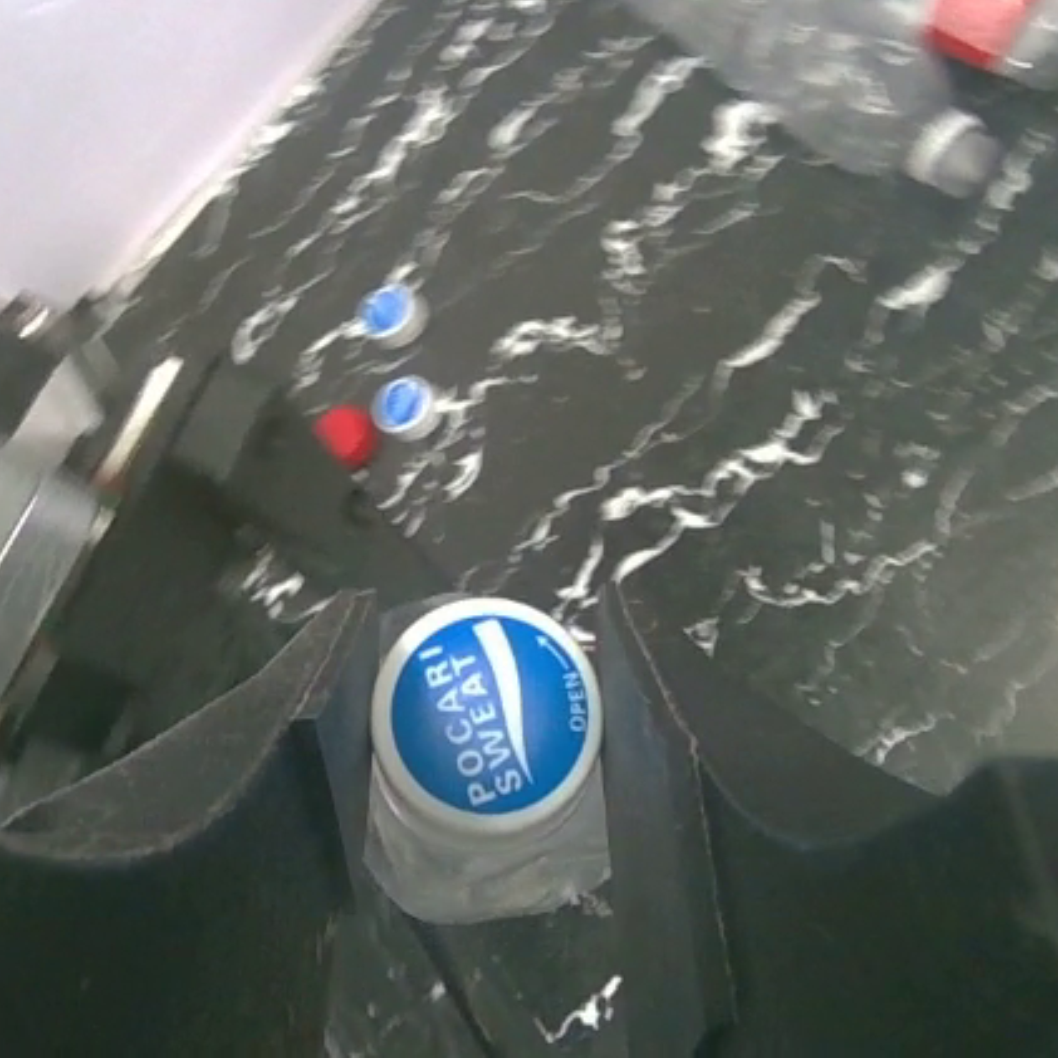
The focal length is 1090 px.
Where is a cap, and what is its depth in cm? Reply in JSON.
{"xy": [483, 707], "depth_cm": 13.2}
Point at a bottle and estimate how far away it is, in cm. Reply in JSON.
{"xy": [787, 28], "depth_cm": 47.4}
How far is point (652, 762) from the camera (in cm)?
9.6
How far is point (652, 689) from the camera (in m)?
0.10
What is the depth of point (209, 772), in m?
0.08
